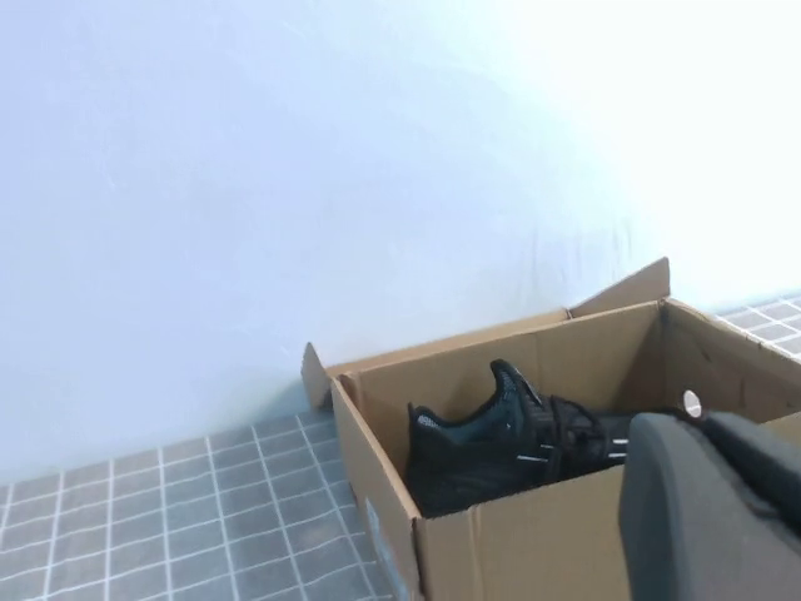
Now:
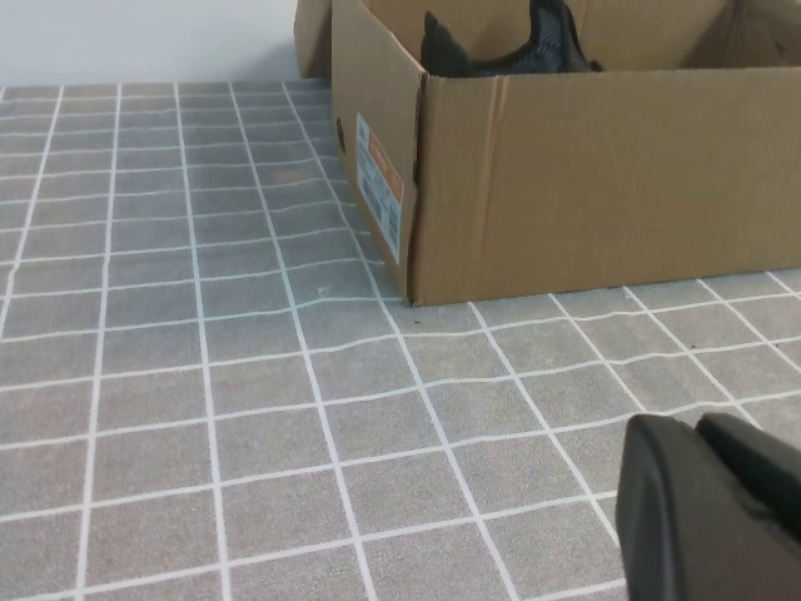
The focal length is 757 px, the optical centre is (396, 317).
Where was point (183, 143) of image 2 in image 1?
[222, 513]
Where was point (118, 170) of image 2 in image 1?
[171, 560]
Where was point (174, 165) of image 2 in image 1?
[217, 543]
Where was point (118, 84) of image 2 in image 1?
[159, 448]
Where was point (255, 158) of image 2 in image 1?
[285, 519]
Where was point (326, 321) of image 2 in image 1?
out of view
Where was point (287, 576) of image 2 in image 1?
out of view
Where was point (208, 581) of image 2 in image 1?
out of view
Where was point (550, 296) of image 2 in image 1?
out of view
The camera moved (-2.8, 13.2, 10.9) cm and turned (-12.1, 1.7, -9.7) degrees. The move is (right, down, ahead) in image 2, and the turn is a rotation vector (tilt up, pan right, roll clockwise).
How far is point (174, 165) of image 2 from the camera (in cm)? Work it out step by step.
Match in image 1: (217, 543)
Lens distortion: small
Corrected for the turn = (217, 543) rotated by (12.1, -1.7, 9.7) degrees = (178, 345)
Shift in y = 345 - 165 = 180 px
Pixels from centre = 345 - 317 = 28 px
Depth = (focal length * move down - pixels from centre * move ahead) / shift = (757 * 13.2 - 28 * 10.9) / 180 = (9992.4 - 305.2) / 180 = 9687.2 / 180 = 53.8 cm
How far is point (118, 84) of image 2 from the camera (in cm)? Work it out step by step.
Match in image 1: (159, 448)
Lens distortion: small
Corrected for the turn = (159, 448) rotated by (12.1, -1.7, 9.7) degrees = (131, 244)
Shift in y = 244 - 84 = 160 px
Pixels from centre = 244 - 317 = -73 px
Depth = (focal length * move down - pixels from centre * move ahead) / shift = (757 * 13.2 - (-73) * 10.9) / 160 = (9992.4 - (-795.7)) / 160 = 10788.1 / 160 = 67.4 cm
